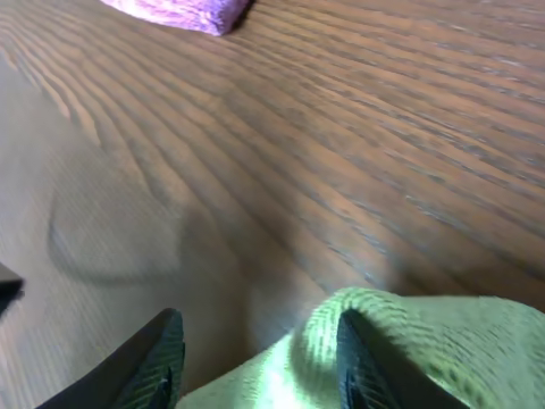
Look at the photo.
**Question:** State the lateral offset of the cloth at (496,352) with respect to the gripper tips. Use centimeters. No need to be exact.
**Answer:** 6 centimeters to the right.

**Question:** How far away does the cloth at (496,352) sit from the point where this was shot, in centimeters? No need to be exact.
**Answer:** 9 centimeters.

